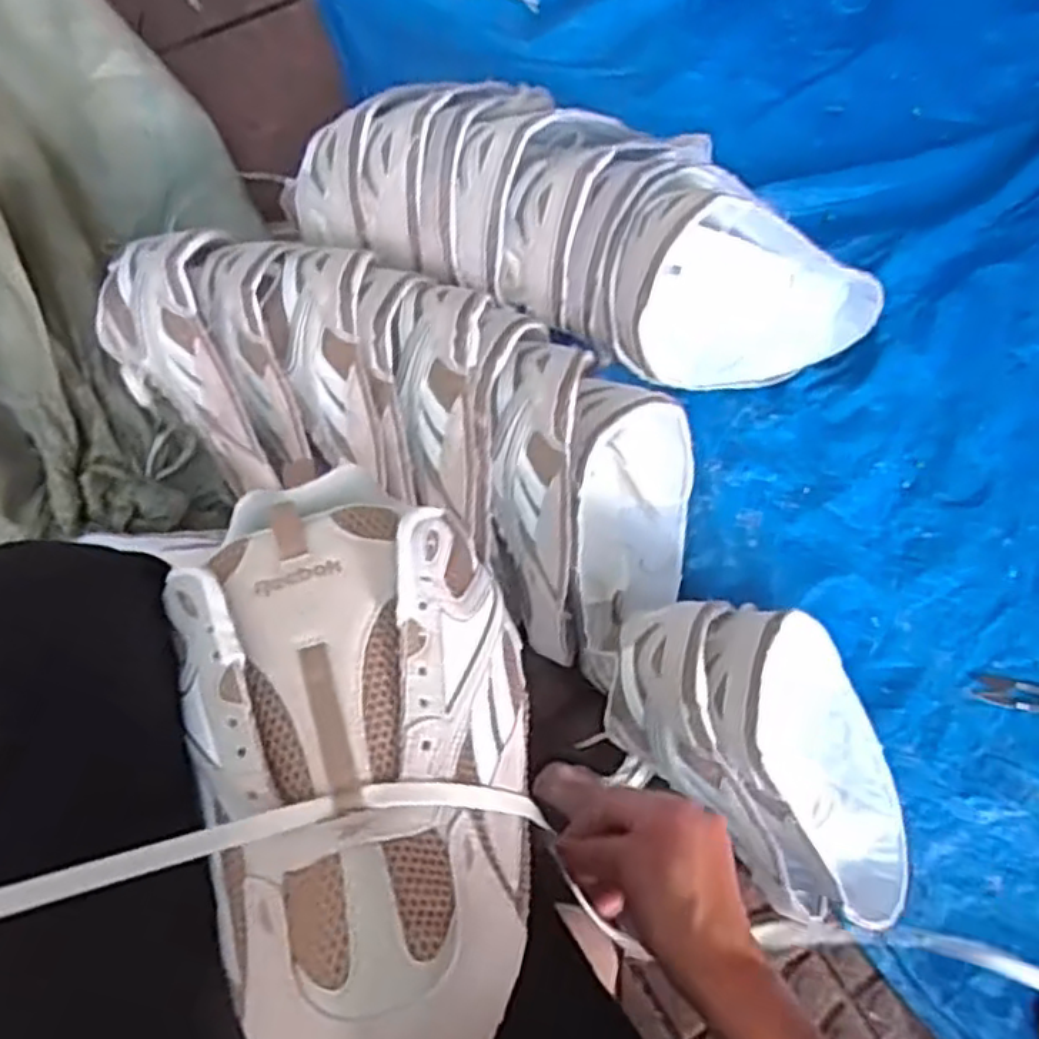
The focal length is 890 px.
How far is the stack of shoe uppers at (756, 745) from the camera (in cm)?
65.5
